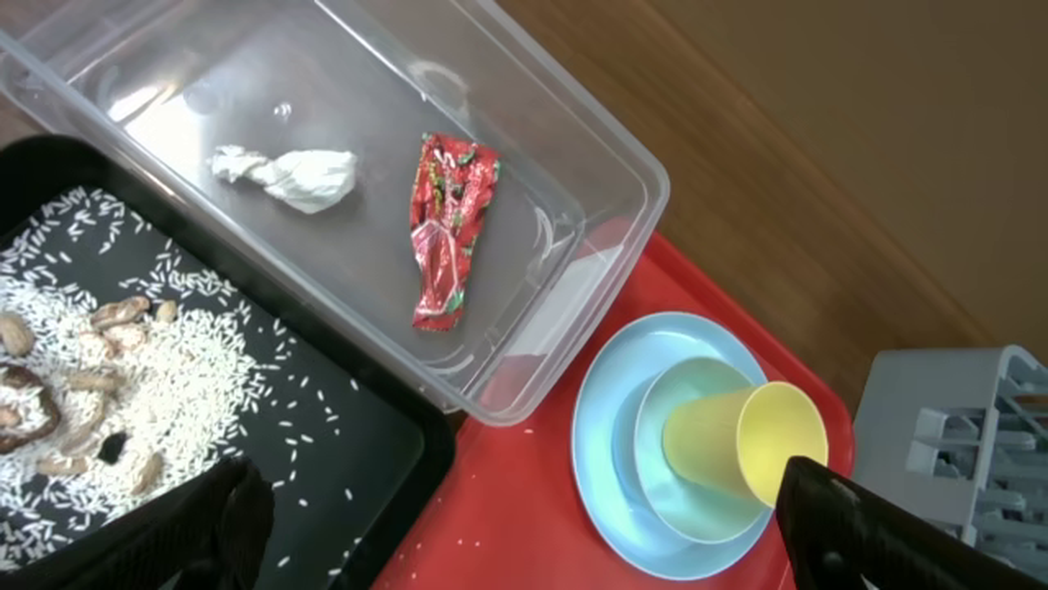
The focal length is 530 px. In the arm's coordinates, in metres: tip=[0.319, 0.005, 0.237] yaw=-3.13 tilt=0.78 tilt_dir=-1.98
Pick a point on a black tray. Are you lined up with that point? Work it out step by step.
Black tray: at (387, 458)
Spot straight below the gripper: (368, 443)
Gap right in the picture ≈ 0.012 m
Gap up in the picture ≈ -0.008 m
Picture right, in the arm's axes = (cos(yaw), sin(yaw)) = (cos(-3.13), sin(-3.13)) = (-1.000, -0.012)
Picture up, in the arm's axes = (-sin(yaw), cos(yaw)) = (0.012, -1.000)
Move = gap right · picture right + gap up · picture up = 0.012 · (-1.000, -0.012) + (-0.008) · (0.012, -1.000) = (-0.012, 0.008) m
Target = tip + move = (0.319, 0.005) + (-0.012, 0.008) = (0.307, 0.013) m
Distance to move = √((-0.012)² + 0.008²) = 0.014 m
Lined up (within 0.02 m)? 0.014 < 0.02, so yes
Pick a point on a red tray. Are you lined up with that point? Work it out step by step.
Red tray: at (503, 535)
Spot straight below the gripper: (368, 443)
Gap right in the picture ≈ 0.087 m
Gap up in the picture ≈ -0.056 m
Picture right, in the arm's axes = (cos(yaw), sin(yaw)) = (cos(-3.13), sin(-3.13)) = (-1.000, -0.012)
Picture up, in the arm's axes = (-sin(yaw), cos(yaw)) = (0.012, -1.000)
Move = gap right · picture right + gap up · picture up = 0.087 · (-1.000, -0.012) + (-0.056) · (0.012, -1.000) = (-0.088, 0.055) m
Target = tip + move = (0.319, 0.005) + (-0.088, 0.055) = (0.231, 0.060) m
Distance to move = √((-0.088)² + 0.055²) = 0.104 m
Lined up (within 0.02 m)? 0.104 ≥ 0.02, so no
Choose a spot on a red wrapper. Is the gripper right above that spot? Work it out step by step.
Red wrapper: at (456, 177)
Spot straight below the gripper: (368, 443)
Gap right in the picture ≈ 0.043 m
Gap up in the picture ≈ 0.175 m
Picture right, in the arm's axes = (cos(yaw), sin(yaw)) = (cos(-3.13), sin(-3.13)) = (-1.000, -0.012)
Picture up, in the arm's axes = (-sin(yaw), cos(yaw)) = (0.012, -1.000)
Move = gap right · picture right + gap up · picture up = 0.043 · (-1.000, -0.012) + 0.175 · (0.012, -1.000) = (-0.041, -0.176) m
Target = tip + move = (0.319, 0.005) + (-0.041, -0.176) = (0.278, -0.171) m
Distance to move = √((-0.041)² + (-0.176)²) = 0.181 m
Lined up (within 0.02 m)? 0.181 ≥ 0.02, so no
